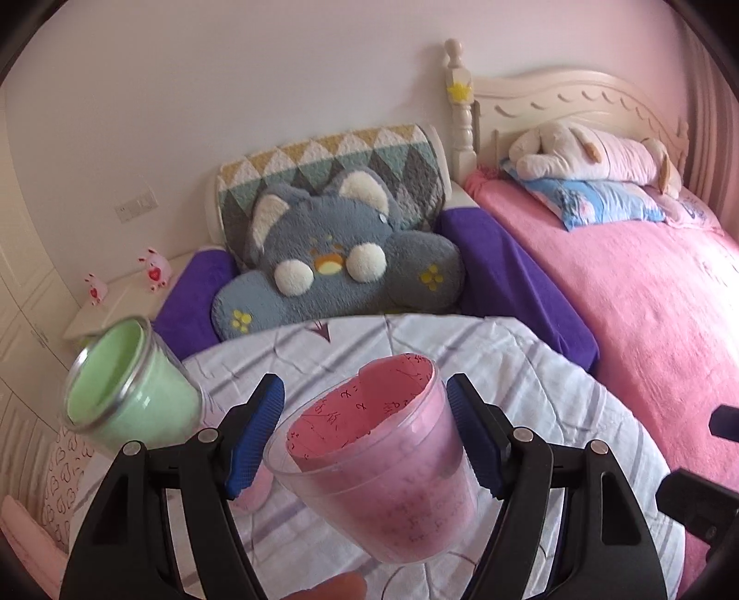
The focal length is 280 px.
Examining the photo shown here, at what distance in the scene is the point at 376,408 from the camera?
10.2 cm

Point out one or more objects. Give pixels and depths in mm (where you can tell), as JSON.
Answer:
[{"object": "grey plush cushion", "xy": [337, 259], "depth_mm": 676}, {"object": "nightstand", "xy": [124, 300], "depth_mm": 898}, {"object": "striped quilt", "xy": [531, 383], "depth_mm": 183}, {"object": "pink bed", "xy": [646, 300]}, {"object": "green-lined glass jar", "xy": [127, 383]}]

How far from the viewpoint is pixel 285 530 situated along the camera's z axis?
5.29 inches

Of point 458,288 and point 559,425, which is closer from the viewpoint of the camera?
point 559,425

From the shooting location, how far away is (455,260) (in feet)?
2.01

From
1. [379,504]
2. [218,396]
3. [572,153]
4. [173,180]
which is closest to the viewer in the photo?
[379,504]

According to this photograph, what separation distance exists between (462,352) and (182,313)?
627 millimetres

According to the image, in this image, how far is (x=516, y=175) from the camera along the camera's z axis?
0.77m

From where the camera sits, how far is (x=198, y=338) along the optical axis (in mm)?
578

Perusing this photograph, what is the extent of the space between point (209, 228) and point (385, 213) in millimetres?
547

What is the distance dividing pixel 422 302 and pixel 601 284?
1.385ft

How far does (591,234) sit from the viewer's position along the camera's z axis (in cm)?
56.5

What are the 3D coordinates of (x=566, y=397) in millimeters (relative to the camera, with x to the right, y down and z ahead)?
(153, 71, 167)

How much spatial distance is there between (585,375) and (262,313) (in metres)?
0.66

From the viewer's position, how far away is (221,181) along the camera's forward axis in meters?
0.75

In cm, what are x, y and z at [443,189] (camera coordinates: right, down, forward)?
(23.1, -33.3, 75.6)

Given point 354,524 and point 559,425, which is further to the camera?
point 559,425

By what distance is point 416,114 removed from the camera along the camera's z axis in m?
0.80
